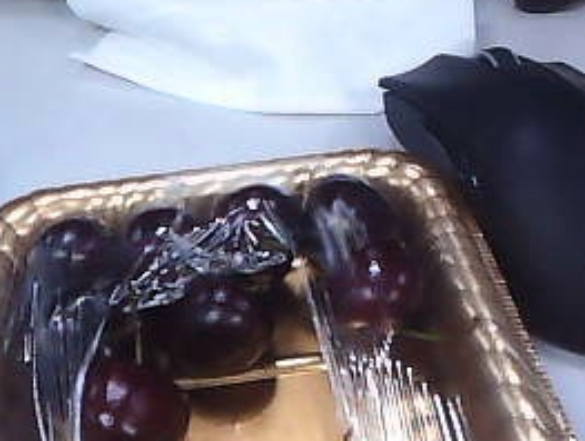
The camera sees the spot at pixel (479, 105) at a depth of 28.9cm.
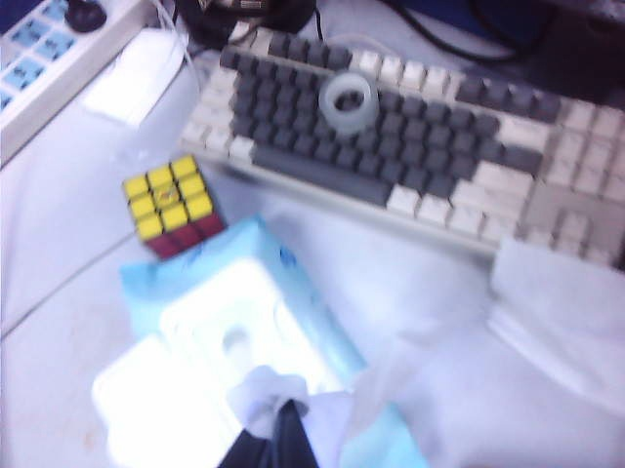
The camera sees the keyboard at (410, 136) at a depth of 34.6cm.
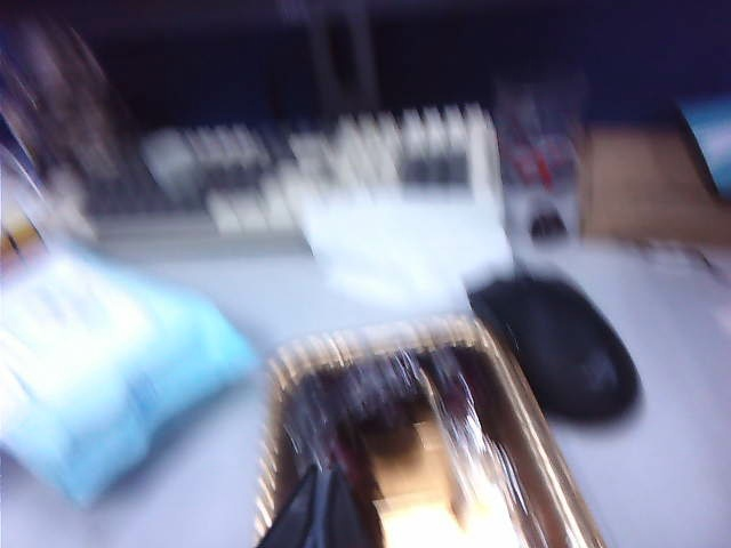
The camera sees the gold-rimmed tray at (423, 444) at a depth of 26.8cm.
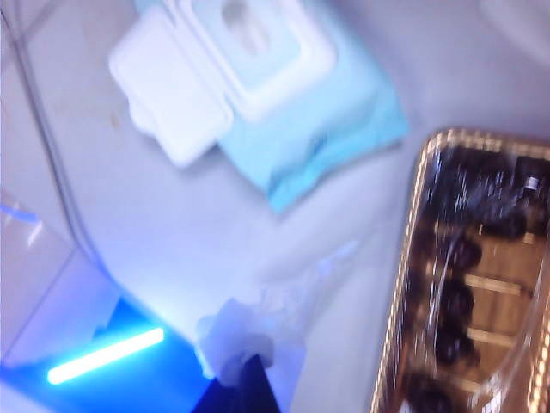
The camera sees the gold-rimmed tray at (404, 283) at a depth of 27.7cm.
